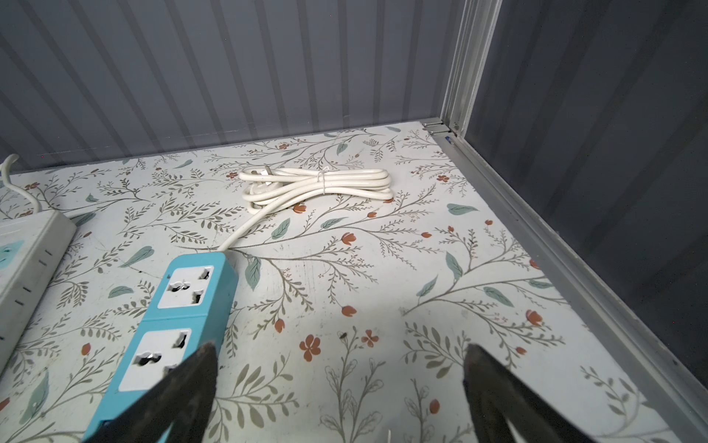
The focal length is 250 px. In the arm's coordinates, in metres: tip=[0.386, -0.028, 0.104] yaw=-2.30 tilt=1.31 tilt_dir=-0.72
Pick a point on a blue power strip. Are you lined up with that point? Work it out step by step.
Blue power strip: pixel (185, 319)
Where the gripper would land, going straight down: (345, 420)
Offset right in the image ≈ -0.113 m
Offset up in the image ≈ 0.051 m
Image right, in the arm's axes = (cos(yaw), sin(yaw)) = (cos(-2.30), sin(-2.30)) = (-0.666, -0.746)
Image up, in the arm's axes = (-sin(yaw), cos(yaw)) = (0.746, -0.666)
Move = offset right × image right + offset up × image up = -0.113 × (-0.666, -0.746) + 0.051 × (0.746, -0.666) = (0.113, 0.050) m
Goal = tip + move = (0.386, -0.028) + (0.113, 0.050) = (0.499, 0.022) m
Length of the move = √(0.113² + 0.050²) = 0.124 m
Lined up (within 0.02 m)? 0.124 ≥ 0.02, so no
